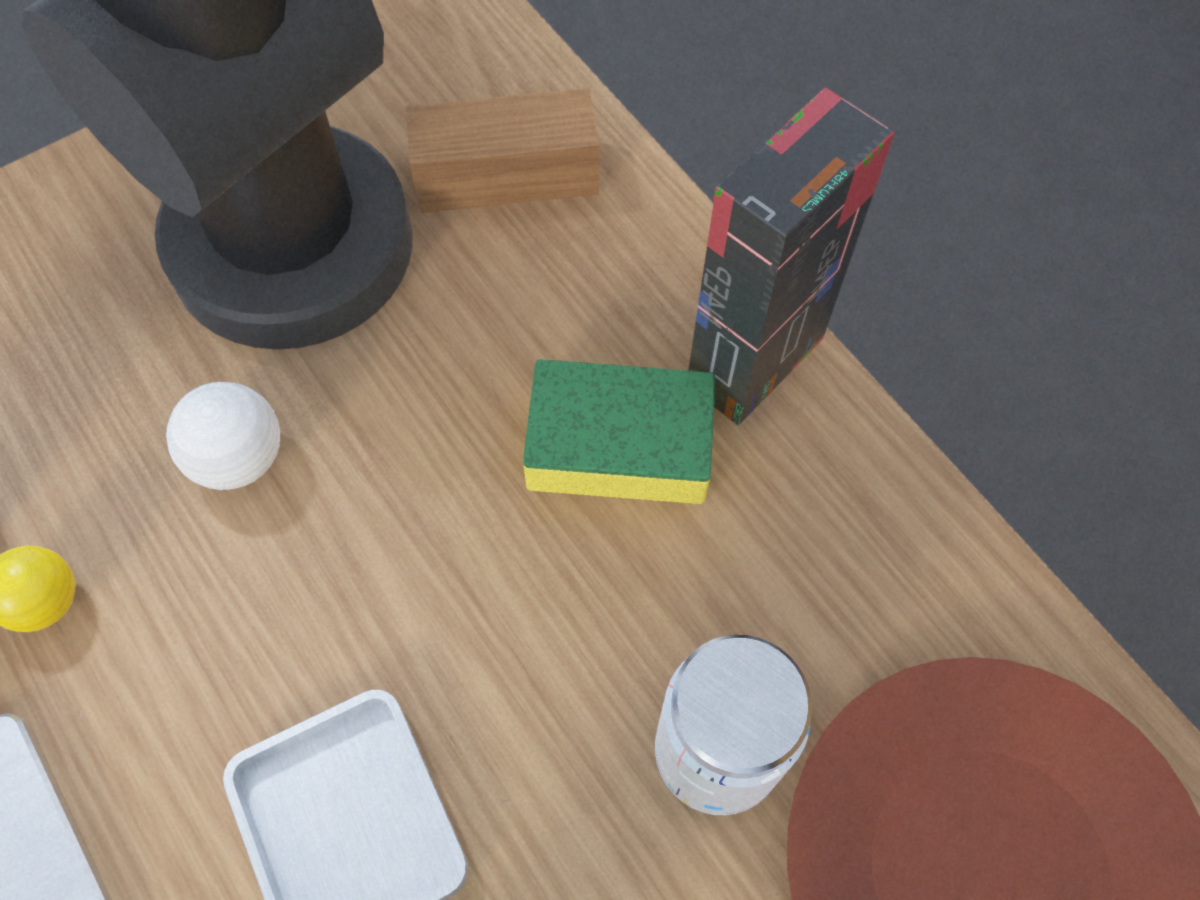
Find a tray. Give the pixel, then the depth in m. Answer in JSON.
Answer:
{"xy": [345, 810], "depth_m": 0.542}

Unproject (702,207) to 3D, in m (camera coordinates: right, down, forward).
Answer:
(0.063, -0.149, 0.701)

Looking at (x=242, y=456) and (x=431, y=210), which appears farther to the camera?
(x=431, y=210)

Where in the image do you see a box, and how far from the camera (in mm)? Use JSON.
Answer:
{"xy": [783, 248], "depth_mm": 485}

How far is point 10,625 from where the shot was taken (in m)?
0.556

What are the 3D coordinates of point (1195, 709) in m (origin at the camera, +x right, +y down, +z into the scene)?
(0.665, 0.290, 1.271)

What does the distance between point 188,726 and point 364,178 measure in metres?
0.320

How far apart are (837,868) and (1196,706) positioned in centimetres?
93.8

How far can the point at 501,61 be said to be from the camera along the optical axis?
752 millimetres

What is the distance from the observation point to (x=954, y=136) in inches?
63.98

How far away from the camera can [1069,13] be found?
68.11 inches

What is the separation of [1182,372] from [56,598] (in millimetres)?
1365

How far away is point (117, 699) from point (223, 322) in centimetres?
20.8

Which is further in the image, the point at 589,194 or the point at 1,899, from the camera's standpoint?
the point at 589,194

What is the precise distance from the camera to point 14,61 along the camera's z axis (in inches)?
66.05

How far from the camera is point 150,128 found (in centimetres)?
48.9

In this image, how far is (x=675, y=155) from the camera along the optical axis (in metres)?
1.608

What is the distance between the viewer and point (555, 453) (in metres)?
0.588

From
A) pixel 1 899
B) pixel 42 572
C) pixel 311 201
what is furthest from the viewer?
pixel 311 201
